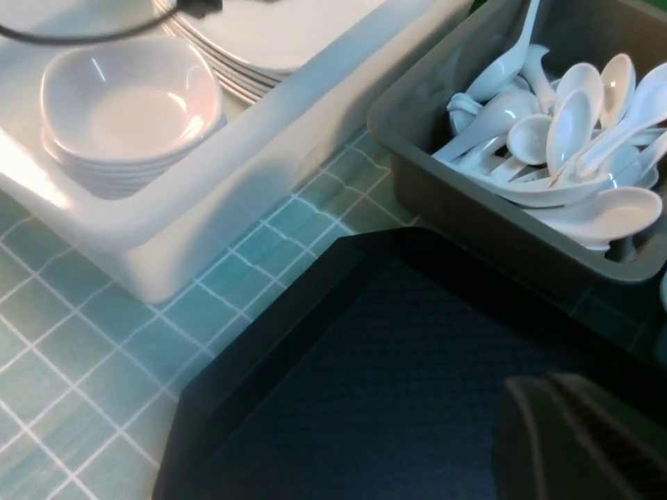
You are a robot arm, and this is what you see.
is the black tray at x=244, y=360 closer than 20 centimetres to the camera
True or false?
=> False.
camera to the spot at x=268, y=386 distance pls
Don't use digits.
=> Forty-four centimetres.
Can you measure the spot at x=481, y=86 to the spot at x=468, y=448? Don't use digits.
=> Thirty-two centimetres.
